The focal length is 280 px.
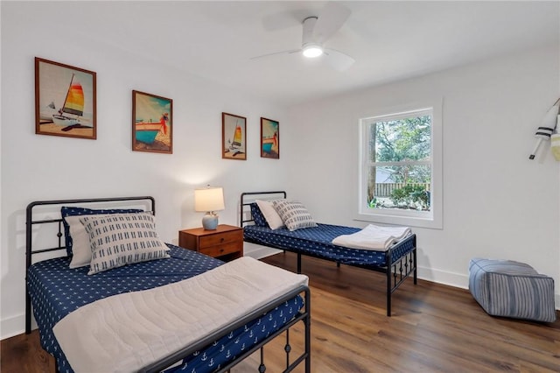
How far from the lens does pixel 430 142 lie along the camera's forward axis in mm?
3320

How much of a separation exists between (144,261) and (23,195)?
1.06 meters

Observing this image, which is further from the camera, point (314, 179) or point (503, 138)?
point (314, 179)

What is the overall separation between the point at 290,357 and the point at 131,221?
5.00ft

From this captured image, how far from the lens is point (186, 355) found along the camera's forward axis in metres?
0.98

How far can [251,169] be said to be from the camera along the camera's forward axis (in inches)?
158

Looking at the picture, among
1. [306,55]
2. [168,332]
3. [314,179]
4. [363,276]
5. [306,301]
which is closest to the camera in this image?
[168,332]

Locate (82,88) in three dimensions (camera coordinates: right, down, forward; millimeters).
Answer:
(-1703, -842, 2395)

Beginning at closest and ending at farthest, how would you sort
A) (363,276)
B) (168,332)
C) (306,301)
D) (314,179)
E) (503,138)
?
(168,332), (306,301), (503,138), (363,276), (314,179)

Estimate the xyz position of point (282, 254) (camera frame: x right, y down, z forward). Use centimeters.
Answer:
(3, 105, 430)

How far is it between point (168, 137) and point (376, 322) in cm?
269

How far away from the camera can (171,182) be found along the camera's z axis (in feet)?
10.0

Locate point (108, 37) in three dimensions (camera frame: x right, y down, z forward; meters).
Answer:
(-1.47, -1.27, 2.37)

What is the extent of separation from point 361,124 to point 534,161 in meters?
1.87

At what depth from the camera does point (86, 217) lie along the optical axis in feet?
7.03

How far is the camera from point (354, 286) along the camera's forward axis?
3.03 m

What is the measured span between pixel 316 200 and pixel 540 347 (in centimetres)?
282

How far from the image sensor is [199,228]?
10.4 feet

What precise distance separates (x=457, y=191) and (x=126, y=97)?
141 inches

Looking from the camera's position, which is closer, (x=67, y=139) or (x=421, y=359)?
(x=421, y=359)

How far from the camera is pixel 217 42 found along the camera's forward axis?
2447mm

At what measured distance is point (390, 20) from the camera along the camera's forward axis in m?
2.11
